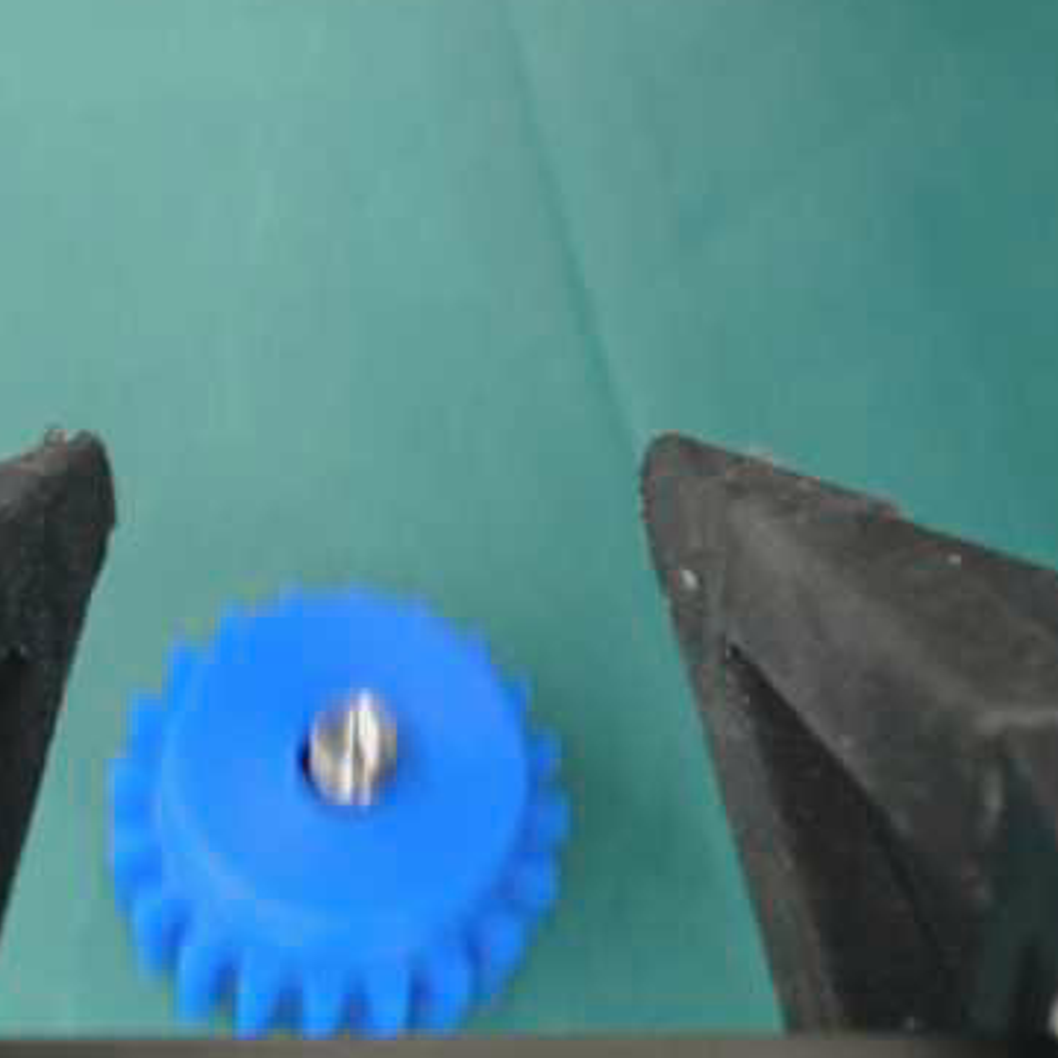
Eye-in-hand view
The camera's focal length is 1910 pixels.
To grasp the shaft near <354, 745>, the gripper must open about 1.2 cm.
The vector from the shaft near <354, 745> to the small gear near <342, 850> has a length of 1.4 cm.
